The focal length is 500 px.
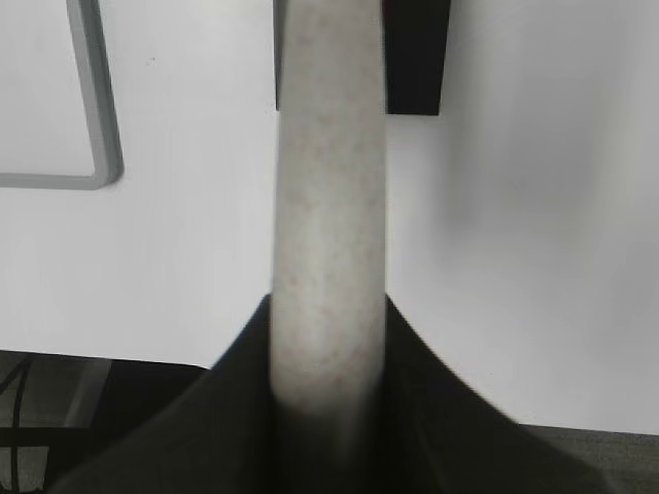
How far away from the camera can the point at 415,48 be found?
0.222 m

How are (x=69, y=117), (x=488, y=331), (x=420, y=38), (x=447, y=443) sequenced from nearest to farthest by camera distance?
1. (x=447, y=443)
2. (x=420, y=38)
3. (x=69, y=117)
4. (x=488, y=331)

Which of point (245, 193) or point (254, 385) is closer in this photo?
point (254, 385)

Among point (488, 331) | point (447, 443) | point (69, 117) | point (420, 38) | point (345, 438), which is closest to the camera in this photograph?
point (447, 443)

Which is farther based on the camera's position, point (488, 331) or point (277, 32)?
point (488, 331)

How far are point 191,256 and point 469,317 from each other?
0.518ft

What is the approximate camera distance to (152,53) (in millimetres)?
236

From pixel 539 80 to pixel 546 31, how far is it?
21mm

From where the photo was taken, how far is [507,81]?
22.9cm

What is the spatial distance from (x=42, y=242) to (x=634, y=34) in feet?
1.017

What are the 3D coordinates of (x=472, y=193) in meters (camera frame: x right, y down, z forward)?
(0.070, -0.017, 0.252)

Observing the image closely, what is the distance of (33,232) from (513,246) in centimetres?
25.9

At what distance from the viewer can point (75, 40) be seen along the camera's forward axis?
231 millimetres

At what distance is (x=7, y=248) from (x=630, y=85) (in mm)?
328

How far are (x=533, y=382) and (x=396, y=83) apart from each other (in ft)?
0.626

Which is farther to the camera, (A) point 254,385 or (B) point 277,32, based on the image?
(B) point 277,32

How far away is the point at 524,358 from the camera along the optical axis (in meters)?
0.290

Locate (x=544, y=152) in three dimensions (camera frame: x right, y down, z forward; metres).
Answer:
(0.101, -0.036, 0.241)

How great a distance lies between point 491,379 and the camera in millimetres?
298

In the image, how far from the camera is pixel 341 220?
0.085 m

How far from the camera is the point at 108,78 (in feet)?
0.795

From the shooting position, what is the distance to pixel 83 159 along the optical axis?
0.837 ft

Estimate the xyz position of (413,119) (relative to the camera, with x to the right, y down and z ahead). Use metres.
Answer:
(0.039, -0.051, 0.239)
